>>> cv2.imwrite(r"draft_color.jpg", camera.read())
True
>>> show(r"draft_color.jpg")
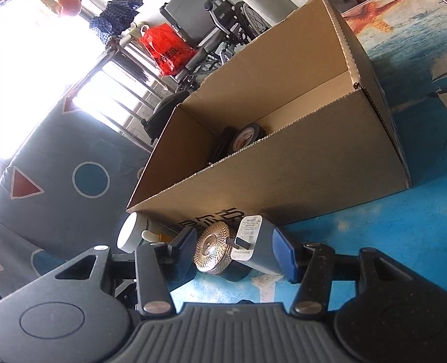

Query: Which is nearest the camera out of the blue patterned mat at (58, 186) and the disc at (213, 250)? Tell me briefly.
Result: Looks like the disc.
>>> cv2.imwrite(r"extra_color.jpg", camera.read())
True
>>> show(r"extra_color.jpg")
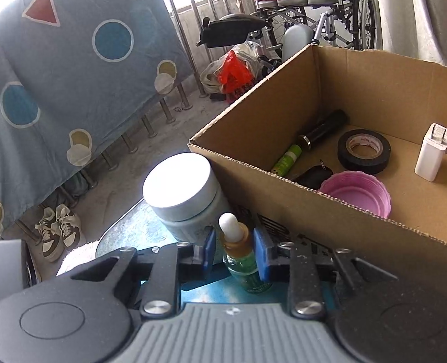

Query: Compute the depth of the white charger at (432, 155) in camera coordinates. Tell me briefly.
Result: 0.205 m.
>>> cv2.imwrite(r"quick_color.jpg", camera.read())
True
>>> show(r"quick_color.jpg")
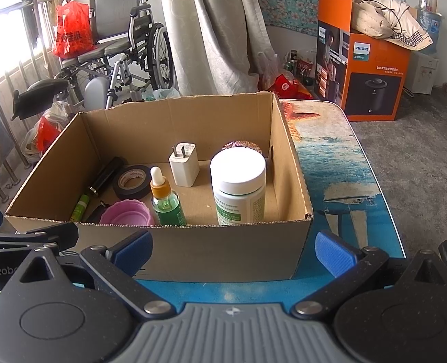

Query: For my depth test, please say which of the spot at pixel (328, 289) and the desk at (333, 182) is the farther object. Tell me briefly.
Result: The desk at (333, 182) is the more distant one.
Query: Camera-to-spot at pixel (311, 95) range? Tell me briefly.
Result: Maybe 1.504 m.
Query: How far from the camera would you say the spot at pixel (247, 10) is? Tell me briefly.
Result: Somewhere near 1.085 m.
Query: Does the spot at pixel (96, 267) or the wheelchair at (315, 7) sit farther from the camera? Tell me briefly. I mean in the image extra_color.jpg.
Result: I'd go with the wheelchair at (315, 7).
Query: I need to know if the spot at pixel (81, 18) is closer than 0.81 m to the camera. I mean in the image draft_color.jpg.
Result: no
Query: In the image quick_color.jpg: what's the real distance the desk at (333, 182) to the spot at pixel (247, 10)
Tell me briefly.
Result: I'd say 1.125 m.
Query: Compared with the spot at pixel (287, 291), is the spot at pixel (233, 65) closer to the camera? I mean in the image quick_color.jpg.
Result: no
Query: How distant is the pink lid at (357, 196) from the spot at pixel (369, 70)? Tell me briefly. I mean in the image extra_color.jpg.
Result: That's roughly 0.153 m.
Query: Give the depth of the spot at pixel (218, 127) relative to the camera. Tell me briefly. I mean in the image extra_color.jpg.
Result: Approximately 0.221 m.
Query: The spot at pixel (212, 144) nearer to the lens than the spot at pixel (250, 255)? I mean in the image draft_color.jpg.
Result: no
